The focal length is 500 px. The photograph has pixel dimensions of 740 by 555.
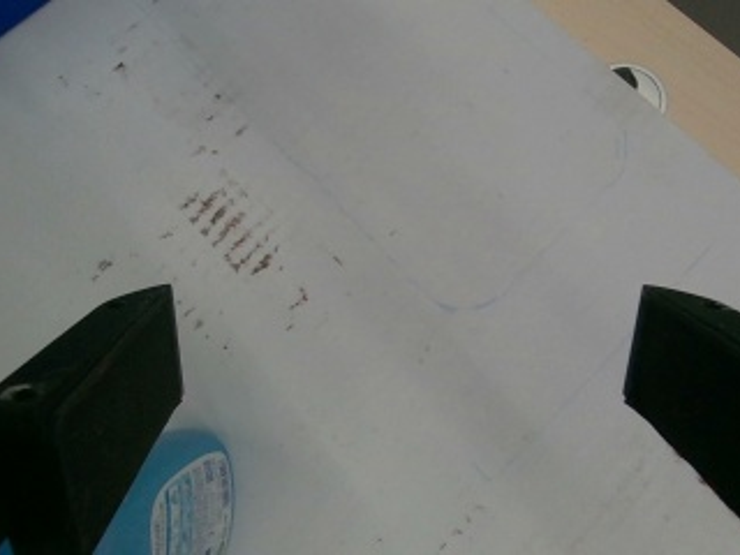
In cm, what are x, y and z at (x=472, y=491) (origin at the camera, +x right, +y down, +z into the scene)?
(5.9, 12.4, 29.2)

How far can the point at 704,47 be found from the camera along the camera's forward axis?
37.0 centimetres

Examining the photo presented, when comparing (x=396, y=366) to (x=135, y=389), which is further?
(x=396, y=366)

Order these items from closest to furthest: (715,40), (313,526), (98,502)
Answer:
(98,502)
(313,526)
(715,40)

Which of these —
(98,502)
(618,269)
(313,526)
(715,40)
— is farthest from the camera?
(715,40)

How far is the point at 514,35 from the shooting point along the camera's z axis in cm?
35.3

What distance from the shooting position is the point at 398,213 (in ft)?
1.07

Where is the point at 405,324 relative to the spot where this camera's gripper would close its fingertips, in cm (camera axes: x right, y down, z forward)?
(1.6, 2.3, 19.9)

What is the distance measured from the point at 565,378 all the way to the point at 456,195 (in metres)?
0.13

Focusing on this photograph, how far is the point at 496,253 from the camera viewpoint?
32.1 cm

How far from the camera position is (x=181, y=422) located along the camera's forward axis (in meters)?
0.30

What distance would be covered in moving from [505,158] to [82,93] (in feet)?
0.97

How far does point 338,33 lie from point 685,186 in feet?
0.83

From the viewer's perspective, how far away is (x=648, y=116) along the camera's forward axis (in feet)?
1.11

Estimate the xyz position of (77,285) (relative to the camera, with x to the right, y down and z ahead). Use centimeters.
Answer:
(-18.8, 0.5, 31.6)

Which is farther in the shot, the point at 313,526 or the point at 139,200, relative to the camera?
the point at 139,200

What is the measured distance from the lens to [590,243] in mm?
322

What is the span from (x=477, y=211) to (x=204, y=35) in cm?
22.9

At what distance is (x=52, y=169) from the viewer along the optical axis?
332 mm

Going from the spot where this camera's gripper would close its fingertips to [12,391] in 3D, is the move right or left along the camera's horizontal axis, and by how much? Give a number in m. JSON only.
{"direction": "left", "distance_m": 0.049}

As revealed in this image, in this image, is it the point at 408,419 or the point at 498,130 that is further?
the point at 498,130

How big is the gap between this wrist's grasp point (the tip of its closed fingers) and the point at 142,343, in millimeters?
54

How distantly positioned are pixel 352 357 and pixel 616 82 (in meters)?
0.26

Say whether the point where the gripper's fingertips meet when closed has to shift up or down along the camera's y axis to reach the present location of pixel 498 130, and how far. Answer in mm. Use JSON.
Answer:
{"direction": "up", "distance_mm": 105}

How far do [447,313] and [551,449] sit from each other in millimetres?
100

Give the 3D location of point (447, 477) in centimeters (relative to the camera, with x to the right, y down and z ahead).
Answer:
(4.5, 11.7, 29.4)

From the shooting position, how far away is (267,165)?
0.33m
